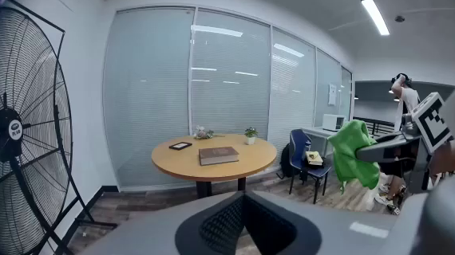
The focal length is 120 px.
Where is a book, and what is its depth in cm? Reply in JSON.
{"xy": [219, 155], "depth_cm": 65.9}
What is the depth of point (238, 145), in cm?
101.2
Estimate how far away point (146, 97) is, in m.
1.09
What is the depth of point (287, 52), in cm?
169.5
